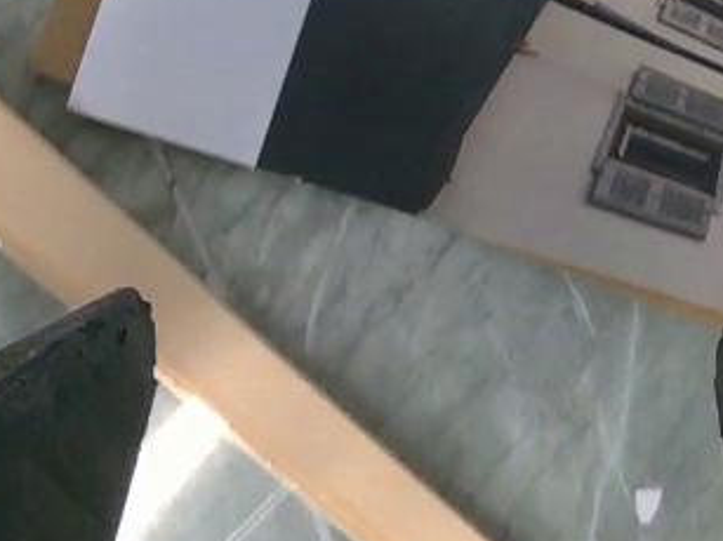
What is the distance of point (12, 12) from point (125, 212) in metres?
0.044

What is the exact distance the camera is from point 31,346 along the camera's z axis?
0.405ft

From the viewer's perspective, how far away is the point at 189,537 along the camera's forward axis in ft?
0.739

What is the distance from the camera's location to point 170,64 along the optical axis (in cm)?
19.9

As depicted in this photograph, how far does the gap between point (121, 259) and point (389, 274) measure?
0.062m

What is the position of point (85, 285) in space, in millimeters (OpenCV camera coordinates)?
(-48, 2, 188)

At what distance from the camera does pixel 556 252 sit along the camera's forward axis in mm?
233

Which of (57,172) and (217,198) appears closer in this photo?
(57,172)

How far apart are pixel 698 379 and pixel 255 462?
11.4 cm

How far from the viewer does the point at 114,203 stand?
0.187 meters

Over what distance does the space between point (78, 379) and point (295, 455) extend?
8.6 cm

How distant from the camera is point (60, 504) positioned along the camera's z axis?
122 millimetres

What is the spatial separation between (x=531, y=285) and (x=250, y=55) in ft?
0.277

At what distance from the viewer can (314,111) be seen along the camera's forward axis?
20.9 cm

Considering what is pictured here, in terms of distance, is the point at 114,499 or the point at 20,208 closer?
the point at 114,499

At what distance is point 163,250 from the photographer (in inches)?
7.52

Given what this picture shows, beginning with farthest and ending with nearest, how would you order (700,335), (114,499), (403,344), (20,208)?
(700,335)
(403,344)
(20,208)
(114,499)

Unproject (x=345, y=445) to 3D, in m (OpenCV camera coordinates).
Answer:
(-0.003, 0.035, 0.209)

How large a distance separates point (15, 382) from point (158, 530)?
0.120 meters

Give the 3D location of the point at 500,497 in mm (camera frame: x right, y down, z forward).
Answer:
(34, 54, 247)

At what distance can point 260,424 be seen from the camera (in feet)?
0.664

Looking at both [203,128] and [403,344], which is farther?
[403,344]

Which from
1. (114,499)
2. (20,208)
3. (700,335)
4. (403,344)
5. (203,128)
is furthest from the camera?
(700,335)
